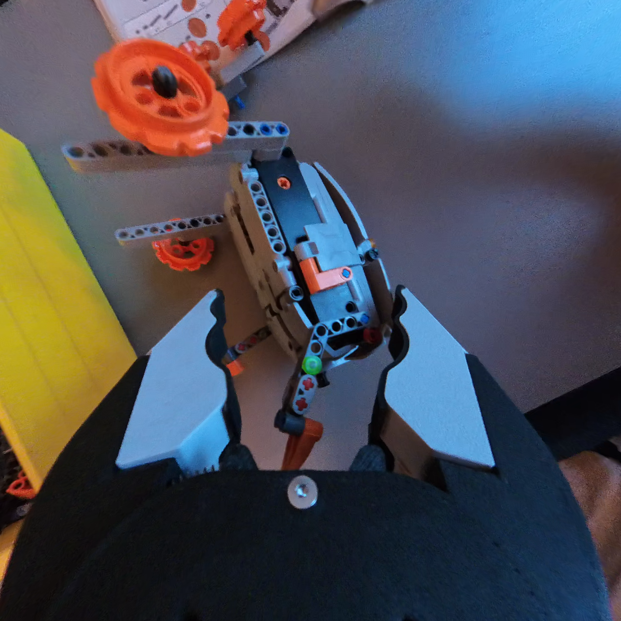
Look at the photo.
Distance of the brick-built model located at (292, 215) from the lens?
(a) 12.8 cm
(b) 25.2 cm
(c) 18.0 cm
(a) 12.8 cm
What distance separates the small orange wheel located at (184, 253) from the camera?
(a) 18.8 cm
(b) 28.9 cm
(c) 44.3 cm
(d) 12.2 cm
(a) 18.8 cm
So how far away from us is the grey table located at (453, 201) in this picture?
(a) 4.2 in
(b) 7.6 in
(b) 7.6 in
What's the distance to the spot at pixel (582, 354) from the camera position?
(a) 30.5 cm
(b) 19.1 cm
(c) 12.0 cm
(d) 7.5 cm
(b) 19.1 cm
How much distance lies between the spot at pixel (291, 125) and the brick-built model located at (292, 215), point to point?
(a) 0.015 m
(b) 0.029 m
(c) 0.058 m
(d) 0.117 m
(d) 0.117 m
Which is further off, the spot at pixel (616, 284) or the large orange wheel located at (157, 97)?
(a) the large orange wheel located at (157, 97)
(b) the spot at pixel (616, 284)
(b) the spot at pixel (616, 284)
